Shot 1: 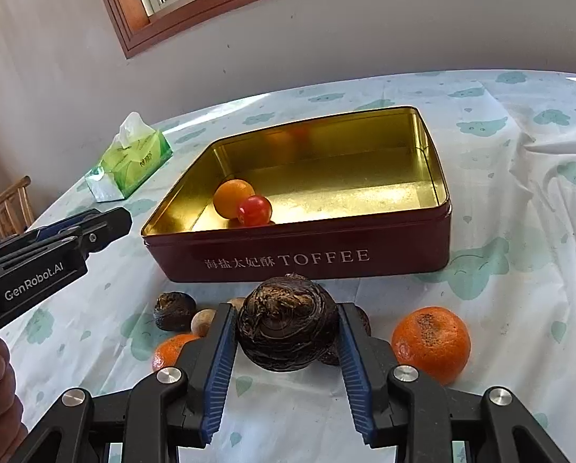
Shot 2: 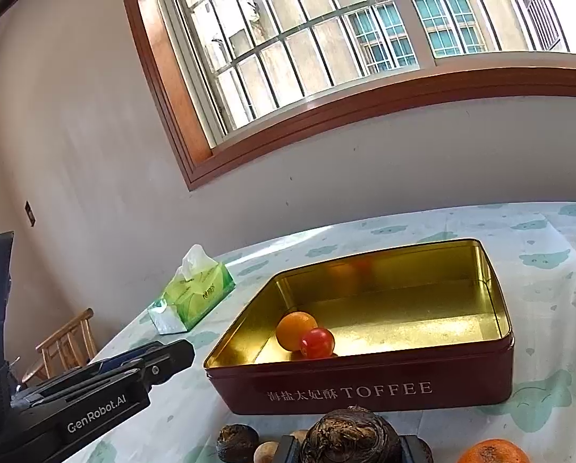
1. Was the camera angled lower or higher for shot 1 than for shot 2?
Lower
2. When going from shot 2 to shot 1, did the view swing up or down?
Down
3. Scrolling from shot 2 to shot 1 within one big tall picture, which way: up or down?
Down
